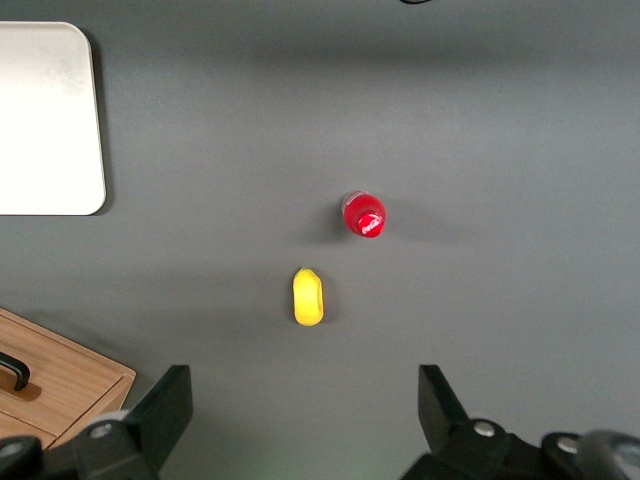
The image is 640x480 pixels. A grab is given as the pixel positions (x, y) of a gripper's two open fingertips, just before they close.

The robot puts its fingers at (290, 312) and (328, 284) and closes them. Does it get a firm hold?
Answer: Yes

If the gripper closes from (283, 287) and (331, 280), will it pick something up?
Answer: Yes

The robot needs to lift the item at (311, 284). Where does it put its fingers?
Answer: [[288, 297], [328, 294]]

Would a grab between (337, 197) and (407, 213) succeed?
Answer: No

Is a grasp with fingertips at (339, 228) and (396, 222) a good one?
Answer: Yes

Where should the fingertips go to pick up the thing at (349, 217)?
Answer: [[335, 208], [400, 228]]

